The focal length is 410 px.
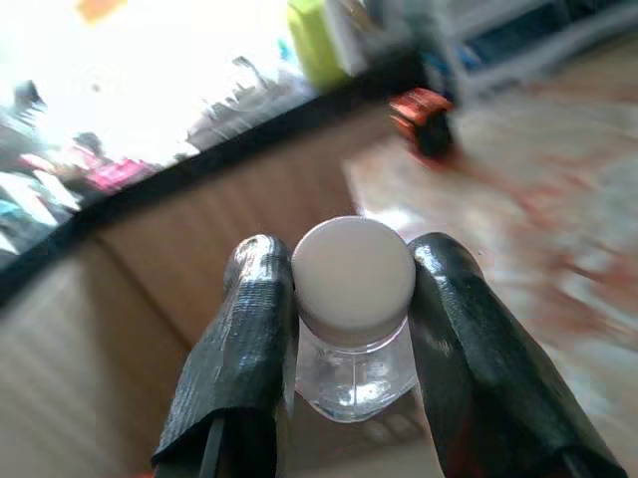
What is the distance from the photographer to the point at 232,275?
0.274 feet

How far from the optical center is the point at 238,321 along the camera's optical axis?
0.066 metres

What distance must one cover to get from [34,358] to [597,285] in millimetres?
1008

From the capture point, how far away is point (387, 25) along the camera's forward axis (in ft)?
3.124

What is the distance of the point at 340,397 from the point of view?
4.58 inches

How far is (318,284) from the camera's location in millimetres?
89

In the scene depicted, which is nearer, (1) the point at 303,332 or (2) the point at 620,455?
(1) the point at 303,332

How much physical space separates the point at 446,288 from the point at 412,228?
0.414 m

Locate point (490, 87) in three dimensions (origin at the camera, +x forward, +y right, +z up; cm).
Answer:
(90.6, 37.6, 33.9)

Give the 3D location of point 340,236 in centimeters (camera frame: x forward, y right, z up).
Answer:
(9.4, 0.4, 0.0)

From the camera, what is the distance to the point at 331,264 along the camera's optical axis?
0.091 metres

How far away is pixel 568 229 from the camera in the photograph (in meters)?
0.372

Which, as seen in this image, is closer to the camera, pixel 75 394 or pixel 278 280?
pixel 278 280

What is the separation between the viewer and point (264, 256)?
0.087m

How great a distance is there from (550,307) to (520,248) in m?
0.083

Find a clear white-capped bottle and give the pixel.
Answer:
(354, 300)

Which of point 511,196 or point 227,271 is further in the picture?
point 511,196

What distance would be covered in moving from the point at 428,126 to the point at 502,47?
436mm
